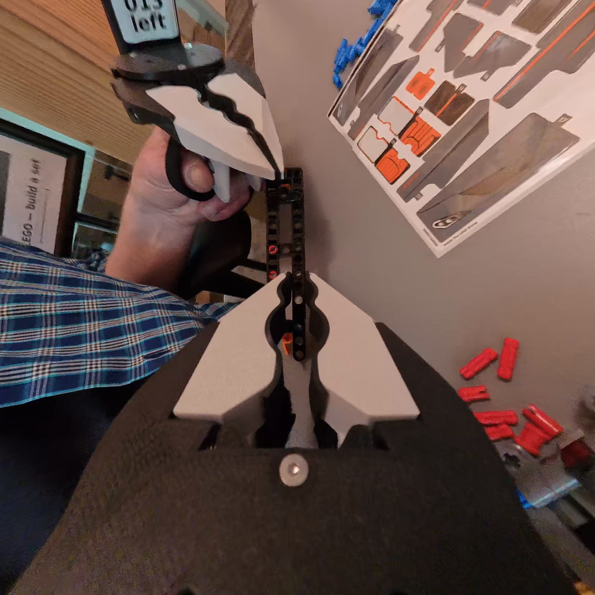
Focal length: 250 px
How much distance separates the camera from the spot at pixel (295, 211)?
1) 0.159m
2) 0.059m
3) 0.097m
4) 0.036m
1) 0.159m
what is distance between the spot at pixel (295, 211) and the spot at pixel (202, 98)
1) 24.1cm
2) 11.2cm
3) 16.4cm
2) 11.2cm
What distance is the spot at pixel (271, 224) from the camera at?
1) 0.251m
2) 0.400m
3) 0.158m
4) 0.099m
3) 0.158m
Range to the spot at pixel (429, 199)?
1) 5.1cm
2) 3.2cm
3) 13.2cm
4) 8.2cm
3) 13.2cm
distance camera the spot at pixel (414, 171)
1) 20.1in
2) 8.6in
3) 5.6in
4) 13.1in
3) 5.6in
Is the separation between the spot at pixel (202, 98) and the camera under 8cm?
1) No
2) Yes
1) No
